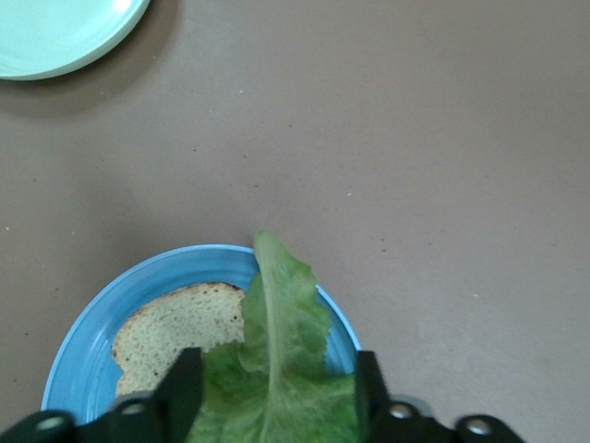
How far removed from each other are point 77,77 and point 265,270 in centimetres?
23.9

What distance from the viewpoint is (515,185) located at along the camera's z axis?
0.291m

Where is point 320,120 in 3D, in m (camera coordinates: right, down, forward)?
(0.019, -0.076, 0.316)

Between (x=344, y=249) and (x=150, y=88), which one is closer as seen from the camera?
(x=344, y=249)

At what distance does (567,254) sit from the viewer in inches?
10.86

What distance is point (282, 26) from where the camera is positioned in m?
0.341

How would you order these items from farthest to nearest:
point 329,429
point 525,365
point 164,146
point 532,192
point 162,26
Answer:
point 162,26 > point 164,146 > point 532,192 > point 525,365 > point 329,429

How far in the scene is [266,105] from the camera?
323mm

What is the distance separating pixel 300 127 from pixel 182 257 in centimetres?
12.8

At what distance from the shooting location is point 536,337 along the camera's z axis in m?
0.264

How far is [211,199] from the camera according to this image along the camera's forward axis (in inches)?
12.08

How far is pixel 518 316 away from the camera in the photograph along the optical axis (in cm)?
26.9

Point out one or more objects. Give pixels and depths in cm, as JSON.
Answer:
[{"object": "lettuce leaf", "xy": [279, 392], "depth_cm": 23.6}]

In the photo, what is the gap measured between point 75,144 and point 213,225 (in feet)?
0.430

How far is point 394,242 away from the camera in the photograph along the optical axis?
288mm

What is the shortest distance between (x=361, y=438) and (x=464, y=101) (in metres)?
0.262

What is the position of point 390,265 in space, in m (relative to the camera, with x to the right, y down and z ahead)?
(0.065, 0.030, 0.285)

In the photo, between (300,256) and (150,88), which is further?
(150,88)
